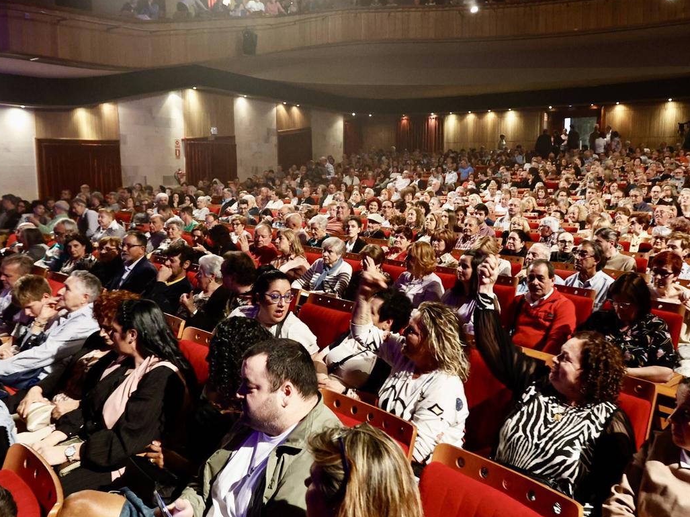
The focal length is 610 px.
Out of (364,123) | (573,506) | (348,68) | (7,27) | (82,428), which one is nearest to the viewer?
(573,506)

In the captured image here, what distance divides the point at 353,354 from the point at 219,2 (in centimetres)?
1311

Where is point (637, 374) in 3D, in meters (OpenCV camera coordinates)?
(1.35, 0.53, 2.73)

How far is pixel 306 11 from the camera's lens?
15.0m

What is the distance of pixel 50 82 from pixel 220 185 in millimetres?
4365

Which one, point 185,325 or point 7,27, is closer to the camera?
point 185,325

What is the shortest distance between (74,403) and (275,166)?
14.8m

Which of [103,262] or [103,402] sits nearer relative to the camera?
[103,402]

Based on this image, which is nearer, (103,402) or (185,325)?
(103,402)

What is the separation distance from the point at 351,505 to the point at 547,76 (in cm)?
1650

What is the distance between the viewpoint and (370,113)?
20.9 meters

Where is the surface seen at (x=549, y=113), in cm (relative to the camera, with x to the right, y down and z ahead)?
(633, -449, 1815)

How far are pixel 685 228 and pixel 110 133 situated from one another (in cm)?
1229

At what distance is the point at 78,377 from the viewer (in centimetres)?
316

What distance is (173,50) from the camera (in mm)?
13561

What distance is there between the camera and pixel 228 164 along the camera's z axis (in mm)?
15984

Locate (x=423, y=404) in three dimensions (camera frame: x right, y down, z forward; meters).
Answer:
(0.31, 0.56, 2.36)

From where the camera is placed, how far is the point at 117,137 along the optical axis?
562 inches

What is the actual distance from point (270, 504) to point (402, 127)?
2002cm

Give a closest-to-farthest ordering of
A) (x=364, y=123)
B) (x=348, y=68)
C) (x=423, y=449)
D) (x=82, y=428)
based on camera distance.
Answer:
(x=423, y=449), (x=82, y=428), (x=348, y=68), (x=364, y=123)

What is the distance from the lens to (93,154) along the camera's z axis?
560 inches

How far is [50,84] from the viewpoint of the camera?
44.6 feet

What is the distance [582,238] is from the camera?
19.4 ft
